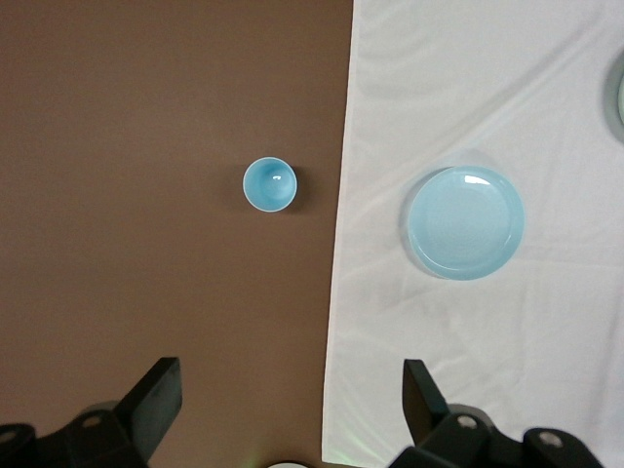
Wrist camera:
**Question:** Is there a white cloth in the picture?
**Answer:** Yes, there is.

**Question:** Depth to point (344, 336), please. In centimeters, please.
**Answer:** Somewhere near 65.2cm.

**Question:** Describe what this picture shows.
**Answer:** A view from above shows light blue dishware, with a small round piece on a brown surface and a plate on a white cloth, and black gripper fingers at the bottom edge.

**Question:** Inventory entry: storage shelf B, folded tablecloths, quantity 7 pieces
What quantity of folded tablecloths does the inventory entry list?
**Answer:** The entry lists 7 pieces.

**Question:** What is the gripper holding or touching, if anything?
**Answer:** The gripper isn't holding or touching anything.

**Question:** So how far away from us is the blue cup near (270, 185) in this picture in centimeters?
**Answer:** 61.1cm, roughly.

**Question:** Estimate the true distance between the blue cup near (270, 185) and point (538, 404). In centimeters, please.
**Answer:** Estimated: 60.2cm.

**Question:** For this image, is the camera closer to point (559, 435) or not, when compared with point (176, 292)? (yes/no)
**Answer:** yes

